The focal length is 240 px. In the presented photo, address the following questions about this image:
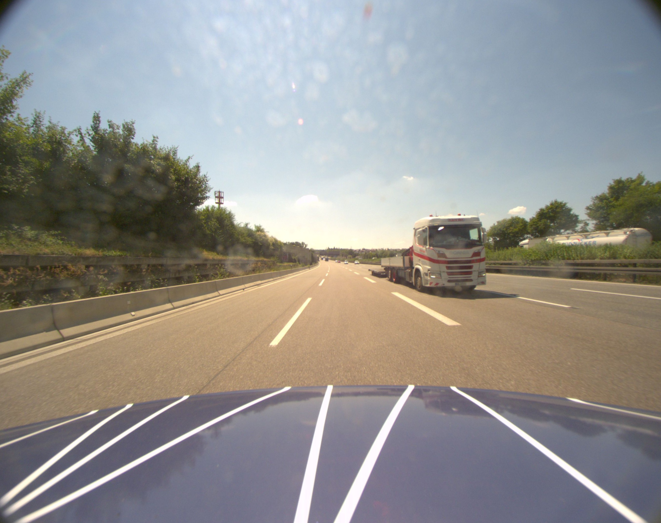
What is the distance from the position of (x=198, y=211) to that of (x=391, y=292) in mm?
13865

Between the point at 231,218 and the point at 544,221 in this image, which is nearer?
the point at 231,218

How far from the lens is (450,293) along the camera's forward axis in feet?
37.4

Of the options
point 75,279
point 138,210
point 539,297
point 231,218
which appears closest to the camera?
point 75,279

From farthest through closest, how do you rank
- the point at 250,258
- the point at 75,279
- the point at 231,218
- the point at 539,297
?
1. the point at 250,258
2. the point at 231,218
3. the point at 539,297
4. the point at 75,279

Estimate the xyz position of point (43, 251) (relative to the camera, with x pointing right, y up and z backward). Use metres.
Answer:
(-7.99, 0.26, -6.67)

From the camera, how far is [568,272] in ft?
49.2

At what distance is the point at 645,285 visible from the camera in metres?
11.6

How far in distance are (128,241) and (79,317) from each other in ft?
20.9

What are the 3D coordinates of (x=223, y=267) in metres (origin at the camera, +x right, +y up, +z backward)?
(-7.17, -0.42, -16.00)

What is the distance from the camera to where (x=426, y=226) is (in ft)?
48.0

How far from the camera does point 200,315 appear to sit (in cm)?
830

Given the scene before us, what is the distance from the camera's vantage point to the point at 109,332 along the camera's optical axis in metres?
6.26

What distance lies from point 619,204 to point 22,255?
51961 mm

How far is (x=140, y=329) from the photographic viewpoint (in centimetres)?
655

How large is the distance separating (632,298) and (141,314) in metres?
16.7

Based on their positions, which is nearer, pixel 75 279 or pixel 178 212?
pixel 75 279

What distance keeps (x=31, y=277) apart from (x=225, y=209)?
49.8 feet

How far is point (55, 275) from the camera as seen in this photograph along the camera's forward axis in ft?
20.8

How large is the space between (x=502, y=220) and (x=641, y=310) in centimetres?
5842

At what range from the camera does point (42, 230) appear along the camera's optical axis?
7829 millimetres

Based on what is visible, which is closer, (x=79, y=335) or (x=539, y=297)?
(x=79, y=335)

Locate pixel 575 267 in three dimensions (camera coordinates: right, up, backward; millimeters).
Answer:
(15496, -379, -15211)
